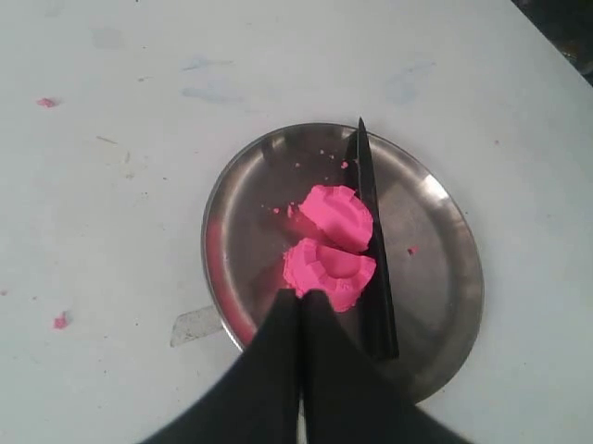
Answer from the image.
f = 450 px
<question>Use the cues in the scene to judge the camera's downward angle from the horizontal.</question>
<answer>59°</answer>
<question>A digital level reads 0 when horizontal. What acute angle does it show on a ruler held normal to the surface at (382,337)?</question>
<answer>88°</answer>
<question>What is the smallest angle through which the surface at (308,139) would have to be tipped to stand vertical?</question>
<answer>62°</answer>
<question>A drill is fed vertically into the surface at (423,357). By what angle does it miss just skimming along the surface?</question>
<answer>82°</answer>
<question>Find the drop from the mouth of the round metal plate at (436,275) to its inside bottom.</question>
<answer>1.3 cm</answer>
